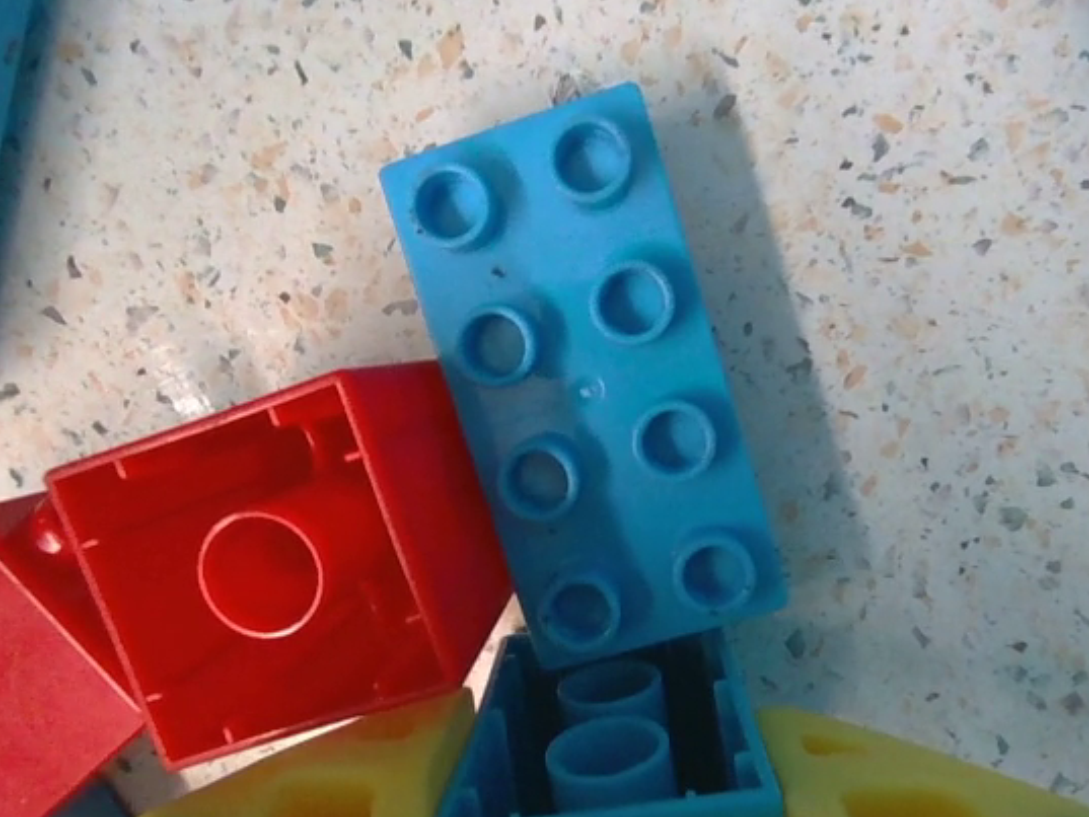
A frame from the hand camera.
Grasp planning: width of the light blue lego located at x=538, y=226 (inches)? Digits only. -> 1.2
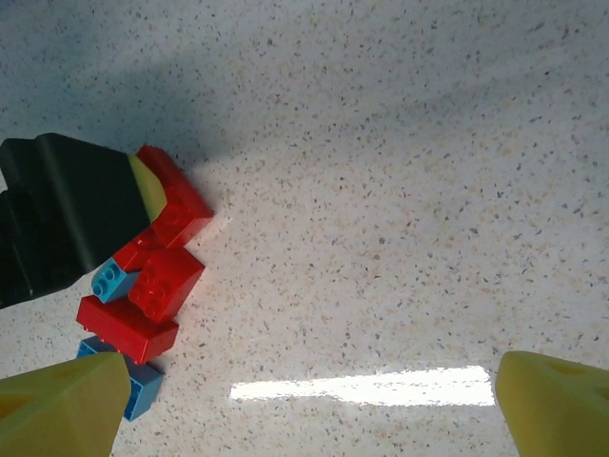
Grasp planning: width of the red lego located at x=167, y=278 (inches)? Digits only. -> 1.4
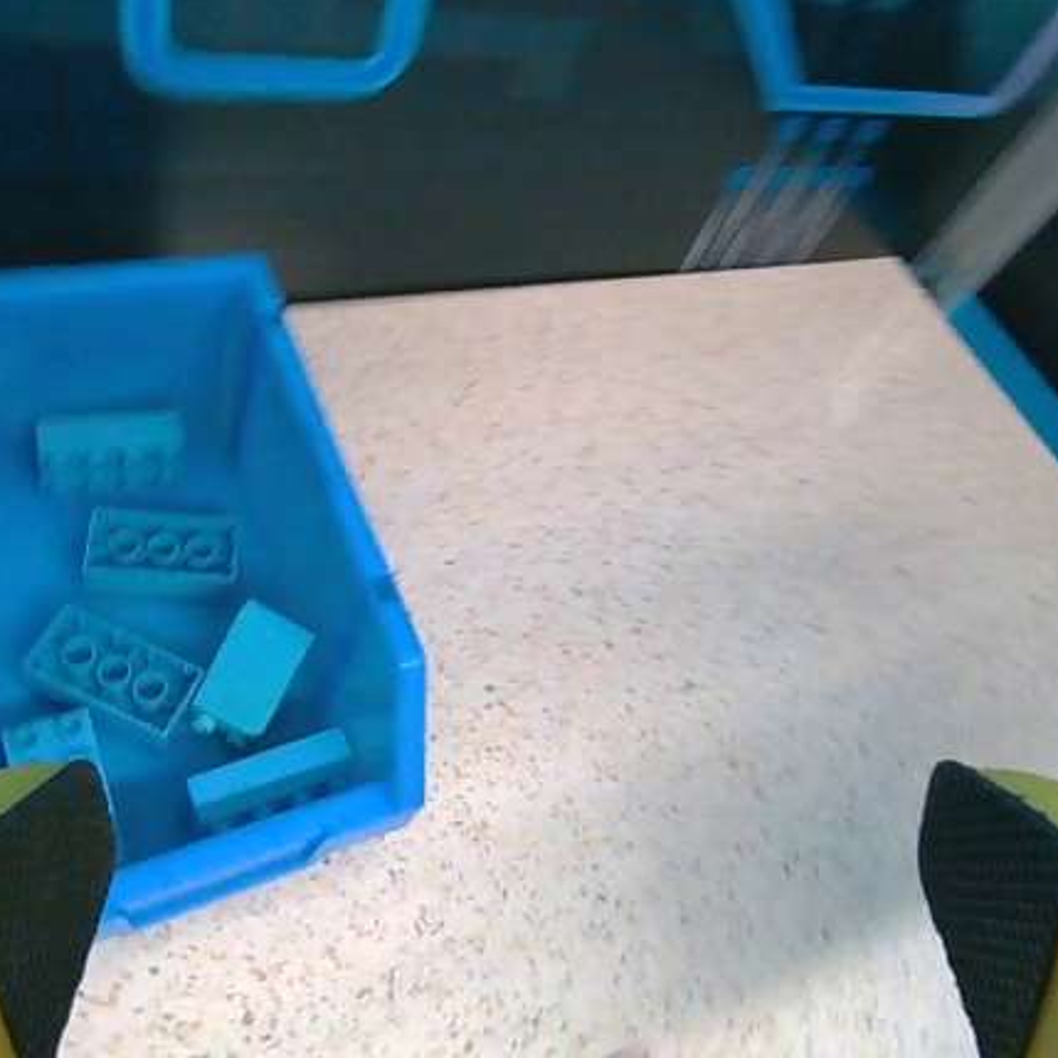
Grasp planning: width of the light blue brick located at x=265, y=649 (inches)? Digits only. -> 1.2
